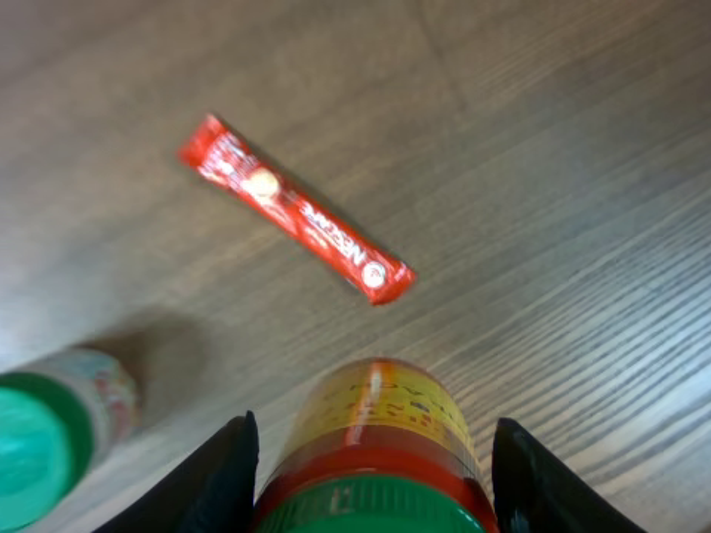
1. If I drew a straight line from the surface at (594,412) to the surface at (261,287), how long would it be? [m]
~0.236 m.
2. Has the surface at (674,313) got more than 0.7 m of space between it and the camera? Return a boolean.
False
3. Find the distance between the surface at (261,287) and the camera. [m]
~0.297 m.
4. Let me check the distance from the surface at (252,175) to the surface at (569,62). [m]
~0.215 m.
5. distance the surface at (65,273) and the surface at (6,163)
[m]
~0.071 m.
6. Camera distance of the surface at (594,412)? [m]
~0.317 m.
